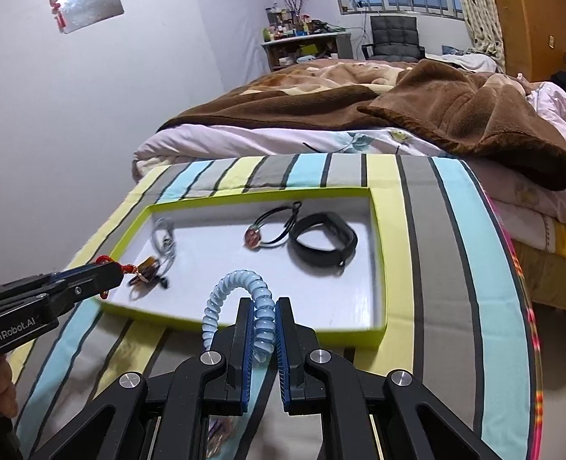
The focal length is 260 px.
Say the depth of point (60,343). I'd estimate 20.1 cm.
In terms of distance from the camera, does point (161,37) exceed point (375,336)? yep
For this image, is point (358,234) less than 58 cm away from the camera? yep
